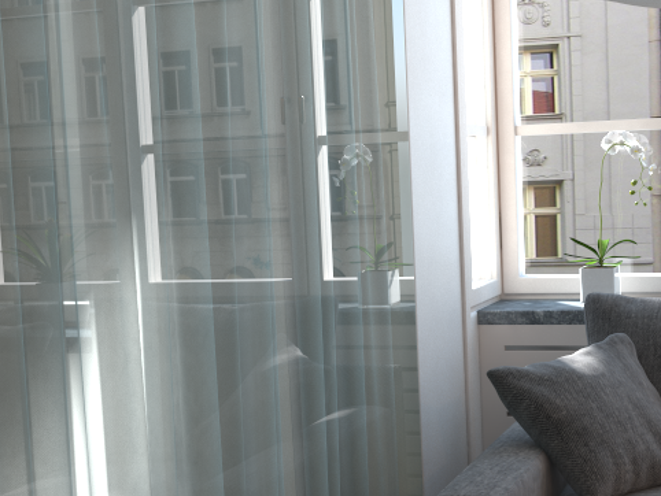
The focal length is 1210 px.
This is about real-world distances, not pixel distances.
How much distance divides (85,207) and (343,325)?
1.02 metres

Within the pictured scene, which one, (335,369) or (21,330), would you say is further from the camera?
(335,369)

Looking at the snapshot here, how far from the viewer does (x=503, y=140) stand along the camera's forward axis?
13.1 feet

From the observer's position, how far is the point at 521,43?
61985 mm

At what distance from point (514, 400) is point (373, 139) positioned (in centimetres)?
73

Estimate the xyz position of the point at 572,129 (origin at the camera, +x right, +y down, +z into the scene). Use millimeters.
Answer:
(789, -387, 3926)

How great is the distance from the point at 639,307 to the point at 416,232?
2.22 feet

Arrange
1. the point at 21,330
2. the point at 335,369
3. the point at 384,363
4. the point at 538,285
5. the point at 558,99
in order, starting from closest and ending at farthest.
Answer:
the point at 21,330 < the point at 335,369 < the point at 384,363 < the point at 538,285 < the point at 558,99

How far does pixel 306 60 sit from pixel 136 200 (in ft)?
2.46

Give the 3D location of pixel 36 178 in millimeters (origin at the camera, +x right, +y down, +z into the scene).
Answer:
(-383, -90, 1626)

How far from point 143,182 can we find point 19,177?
308mm

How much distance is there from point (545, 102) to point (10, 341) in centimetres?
6153

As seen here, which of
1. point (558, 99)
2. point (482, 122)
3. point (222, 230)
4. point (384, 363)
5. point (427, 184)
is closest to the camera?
point (222, 230)

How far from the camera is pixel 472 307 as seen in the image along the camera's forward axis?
3.71 m

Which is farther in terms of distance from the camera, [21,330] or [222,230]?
[222,230]

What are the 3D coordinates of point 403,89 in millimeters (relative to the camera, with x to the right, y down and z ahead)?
(188, -402, 3097)

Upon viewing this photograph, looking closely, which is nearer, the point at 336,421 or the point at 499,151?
the point at 336,421

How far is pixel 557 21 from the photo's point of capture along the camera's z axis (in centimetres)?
6098

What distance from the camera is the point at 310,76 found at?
252 centimetres

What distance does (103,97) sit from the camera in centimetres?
178

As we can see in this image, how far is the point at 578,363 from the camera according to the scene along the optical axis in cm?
305

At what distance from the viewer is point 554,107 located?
6132 centimetres

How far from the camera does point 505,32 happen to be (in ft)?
13.0
